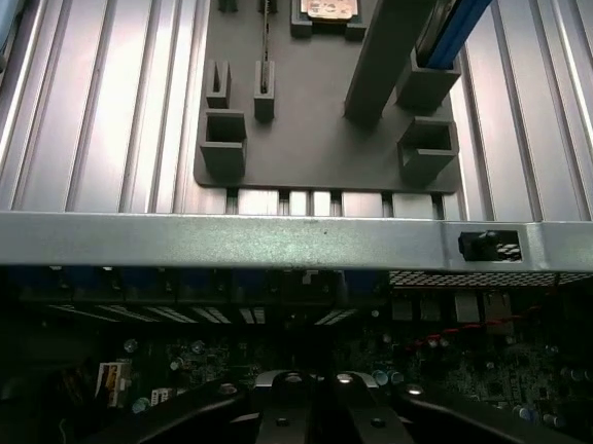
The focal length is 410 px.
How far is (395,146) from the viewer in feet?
1.074

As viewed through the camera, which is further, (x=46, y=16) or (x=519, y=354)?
(x=46, y=16)

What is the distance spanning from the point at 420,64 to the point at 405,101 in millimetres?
34

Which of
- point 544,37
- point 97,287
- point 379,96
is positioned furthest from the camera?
point 544,37

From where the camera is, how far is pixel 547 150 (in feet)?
1.112

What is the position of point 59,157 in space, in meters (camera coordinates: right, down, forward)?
(-0.182, -0.049, 0.304)

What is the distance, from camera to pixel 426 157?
28.8 cm

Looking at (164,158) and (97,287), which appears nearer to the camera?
(97,287)

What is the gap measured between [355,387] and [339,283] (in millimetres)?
57

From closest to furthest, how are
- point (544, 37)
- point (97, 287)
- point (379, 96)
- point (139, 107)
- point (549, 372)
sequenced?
point (97, 287) < point (549, 372) < point (379, 96) < point (139, 107) < point (544, 37)

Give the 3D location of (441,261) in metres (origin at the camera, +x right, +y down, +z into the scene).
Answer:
(0.044, 0.012, 0.125)

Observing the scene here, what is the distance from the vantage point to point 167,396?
231mm

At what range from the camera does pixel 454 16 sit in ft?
0.860

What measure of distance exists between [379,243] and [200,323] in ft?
0.520

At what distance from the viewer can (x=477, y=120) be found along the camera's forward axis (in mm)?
345

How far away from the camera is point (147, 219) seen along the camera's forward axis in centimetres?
12.1

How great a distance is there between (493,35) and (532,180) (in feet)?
0.492

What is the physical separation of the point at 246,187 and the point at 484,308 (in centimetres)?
18.2

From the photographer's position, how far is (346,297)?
0.525 feet

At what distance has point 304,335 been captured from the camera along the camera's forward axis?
0.850 ft

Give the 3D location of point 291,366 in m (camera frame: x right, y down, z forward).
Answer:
(-0.003, 0.089, 0.251)

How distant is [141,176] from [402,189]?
20.1cm

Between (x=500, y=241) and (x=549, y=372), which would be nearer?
(x=500, y=241)
